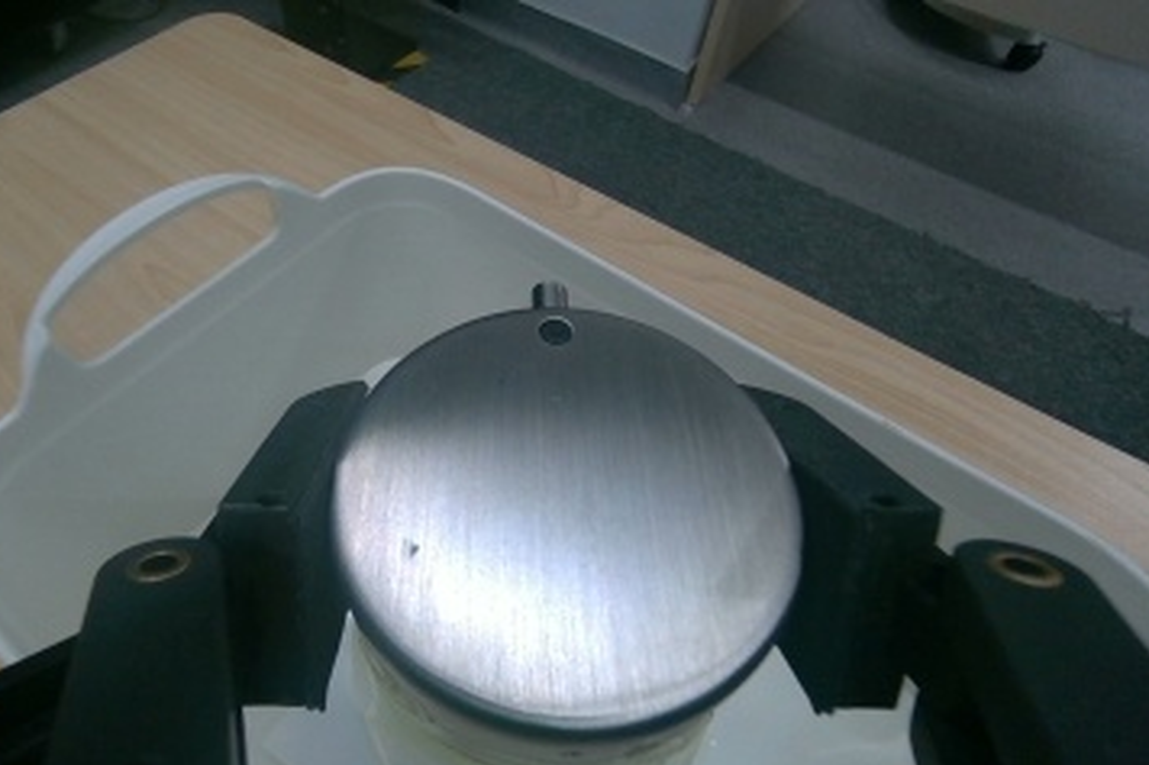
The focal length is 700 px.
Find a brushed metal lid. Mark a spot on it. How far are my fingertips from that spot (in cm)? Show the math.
Where the fingertips would meet: pixel (535, 427), depth ≈ 11.2 cm
Brushed metal lid: pixel (569, 508), depth ≈ 6.2 cm
Forward = object depth - fingertip depth = 6.2 - 11.2 = -5.0 cm
Right of the fingertips ≈ -0.1 cm
Down from the fingertips ≈ 0.4 cm
Distance = √(forward² + right² + down²) = √((-5.0)² + (-0.1)² + 0.4²) = 5.0 cm
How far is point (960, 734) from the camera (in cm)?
6.0
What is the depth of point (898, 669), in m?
0.070
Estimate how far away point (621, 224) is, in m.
0.367
